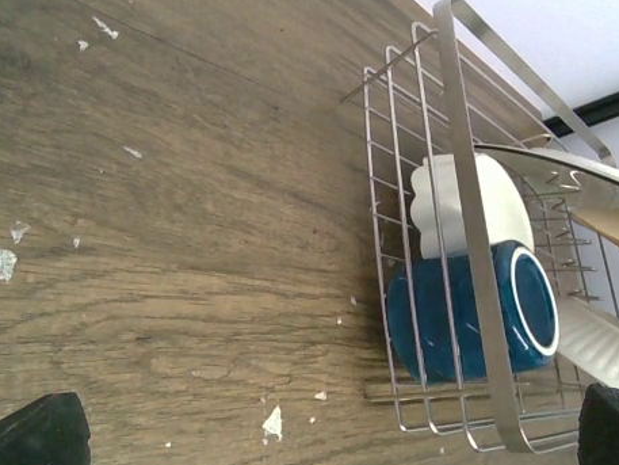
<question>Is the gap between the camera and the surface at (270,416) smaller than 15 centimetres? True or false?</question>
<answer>False.</answer>
